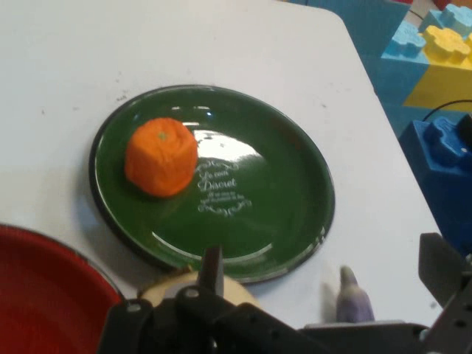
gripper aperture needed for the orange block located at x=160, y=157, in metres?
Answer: The orange block located at x=160, y=157: about 0.063 metres.
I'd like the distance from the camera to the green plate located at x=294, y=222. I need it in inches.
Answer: The green plate located at x=294, y=222 sits about 16.8 inches away.
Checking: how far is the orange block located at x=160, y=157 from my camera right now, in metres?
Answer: It's 0.378 metres away.
